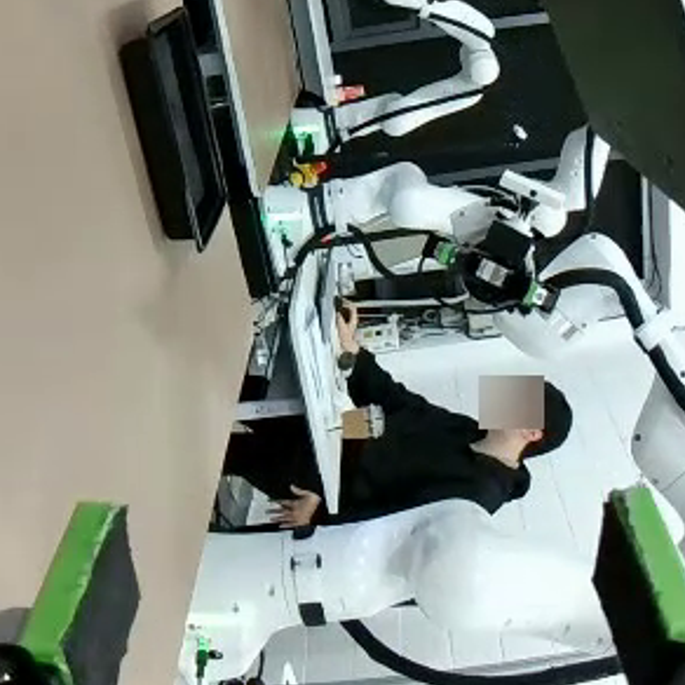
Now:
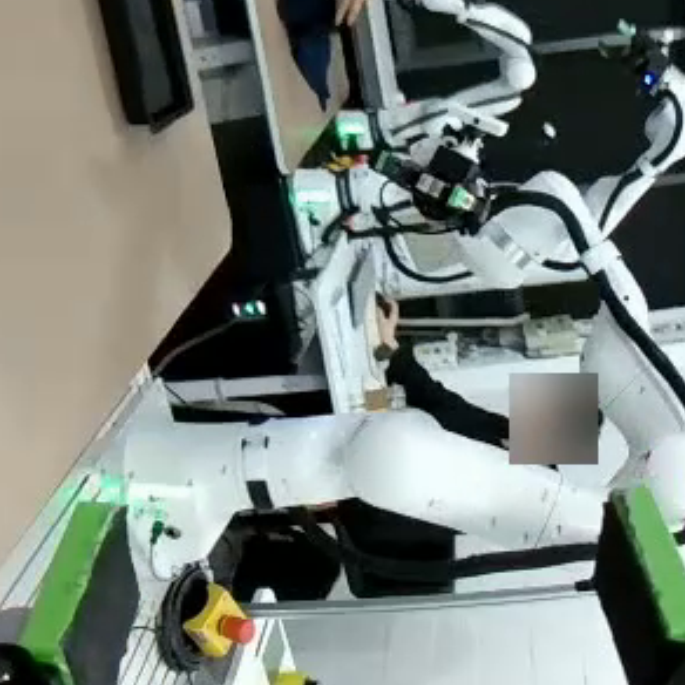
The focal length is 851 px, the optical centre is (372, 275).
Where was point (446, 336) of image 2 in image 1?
[388, 318]
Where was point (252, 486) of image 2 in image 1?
[305, 609]
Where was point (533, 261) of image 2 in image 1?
[579, 331]
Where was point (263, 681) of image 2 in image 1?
out of view
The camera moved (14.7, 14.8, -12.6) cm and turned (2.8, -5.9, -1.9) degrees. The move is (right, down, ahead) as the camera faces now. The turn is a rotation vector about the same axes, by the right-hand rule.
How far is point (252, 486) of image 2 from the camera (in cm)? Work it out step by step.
Same point in image 1: (305, 609)
Lens distortion: too large to triangulate
Depth ≈ 99.5 cm
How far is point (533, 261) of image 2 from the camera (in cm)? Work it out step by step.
Same point in image 1: (579, 331)
Lens distortion: small
With the camera's turn undone = (579, 331) rotated by (-2.8, 5.9, 1.9) degrees = (673, 384)
Parallax in x = 673 - 533 = 140 px
Pixels from centre = 673 - 372 = 301 px
Depth = (focal length · move right - pixels from centre · move ahead) / parallax = (851 · 14.7 - 301 · (-12.6)) / 140 = (12509.7 - (-3792.6)) / 140 = 16302.3 / 140 = 116.4 cm
